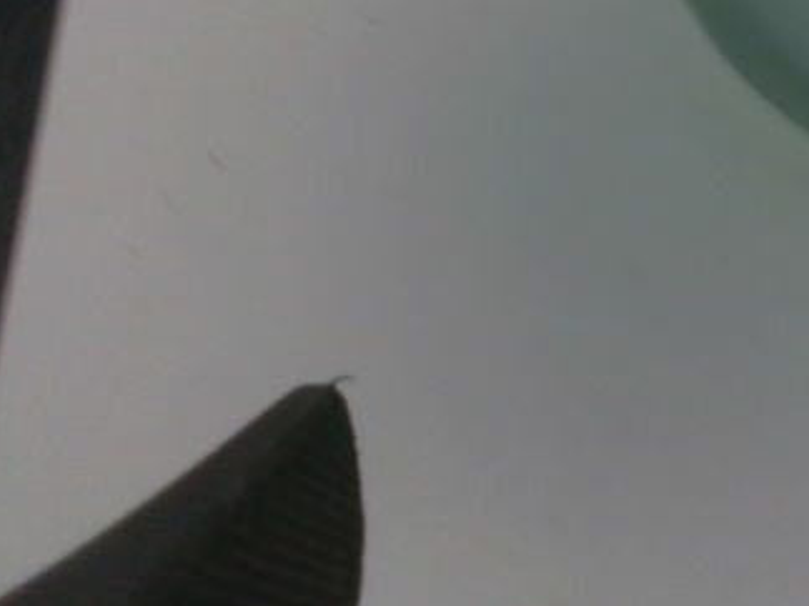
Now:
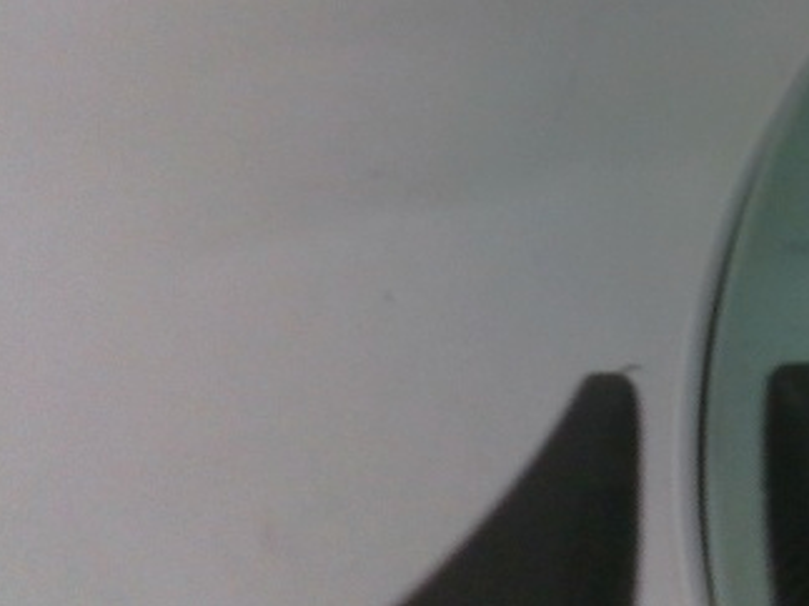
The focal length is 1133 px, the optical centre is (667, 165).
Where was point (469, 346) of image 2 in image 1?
out of view
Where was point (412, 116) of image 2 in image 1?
out of view
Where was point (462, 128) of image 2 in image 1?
out of view
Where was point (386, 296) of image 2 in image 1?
out of view
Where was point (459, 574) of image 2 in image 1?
on the gripper
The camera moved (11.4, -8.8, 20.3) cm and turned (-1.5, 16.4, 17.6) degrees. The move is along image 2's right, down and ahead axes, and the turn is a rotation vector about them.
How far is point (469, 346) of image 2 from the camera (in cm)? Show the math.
Match in image 1: out of view, so can't triangulate
Depth by eye ≈ 17.1 cm
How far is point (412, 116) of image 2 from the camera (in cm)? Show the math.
Match in image 1: out of view, so can't triangulate
Depth by eye ≈ 17.5 cm
